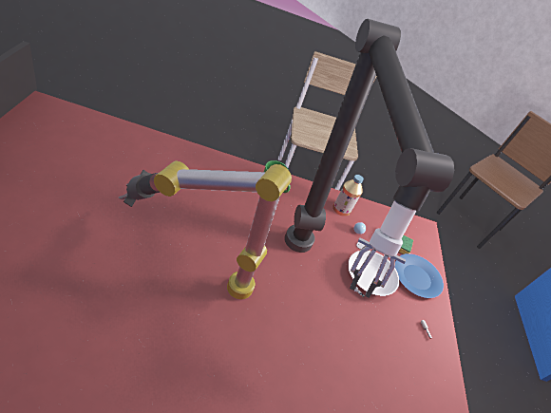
How far is the point at x=139, y=154 away from the plate at x=419, y=276, in m? Round it. -> ~1.0 metres
If you measured straight from the point at x=375, y=236 to the bottle at x=349, y=196 with a ruler, what would you get, in m? Round it. -> ~0.6 metres
How far would I have to move to get from the point at x=535, y=400 to the point at x=370, y=271 in a straight line, in m? Round it. -> ~1.7 metres
What distance separates the bottle at x=349, y=196 from the camera, in m? Round it. -> ~1.4 metres
Length of the straight line joining the point at x=359, y=184 and the point at x=173, y=174, in m? Round it. -> ~0.7 metres
